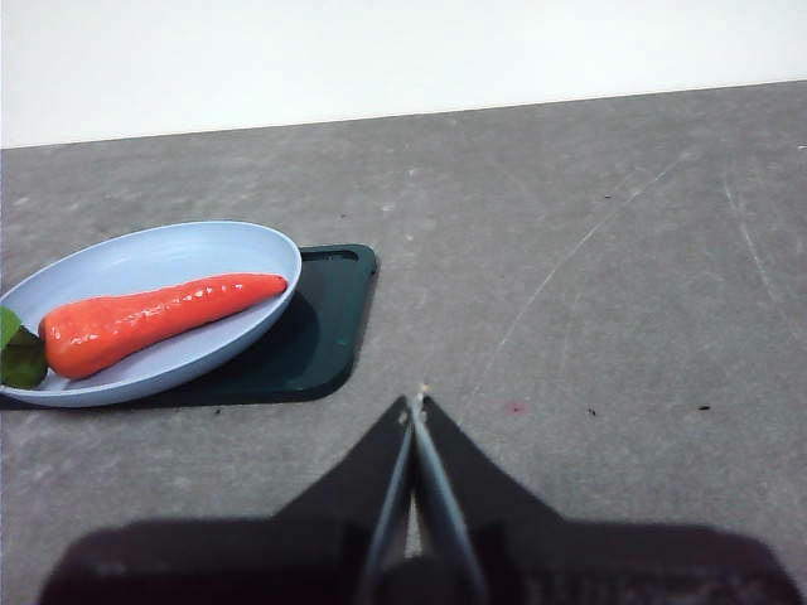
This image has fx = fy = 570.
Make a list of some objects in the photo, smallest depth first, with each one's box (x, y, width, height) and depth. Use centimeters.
red toy carrot: [39, 274, 248, 105], 30.9 cm
dark green tray: [111, 245, 266, 163], 33.6 cm
light blue oval plate: [0, 221, 301, 186], 43.0 cm

